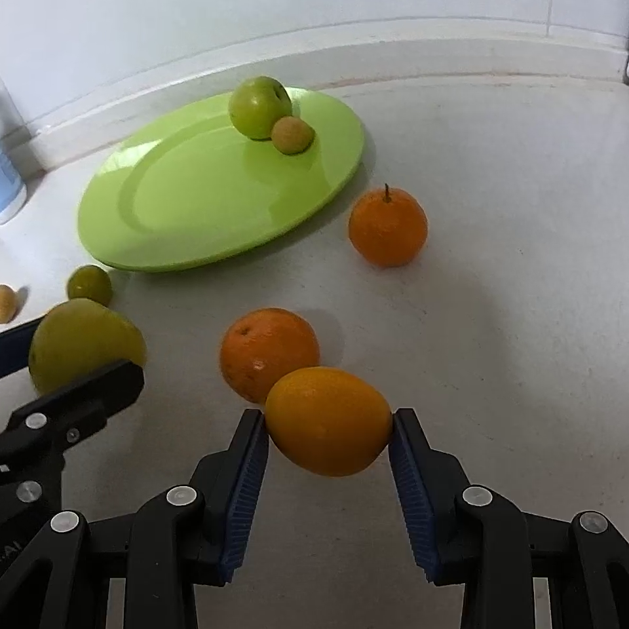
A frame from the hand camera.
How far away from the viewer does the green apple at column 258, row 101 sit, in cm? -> 26.8 cm
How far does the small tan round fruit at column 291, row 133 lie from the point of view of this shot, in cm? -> 26.6 cm
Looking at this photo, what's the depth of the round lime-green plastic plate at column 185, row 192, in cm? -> 27.3 cm
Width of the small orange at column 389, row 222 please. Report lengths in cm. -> 4.1 cm
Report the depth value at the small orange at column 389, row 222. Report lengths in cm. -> 19.3 cm
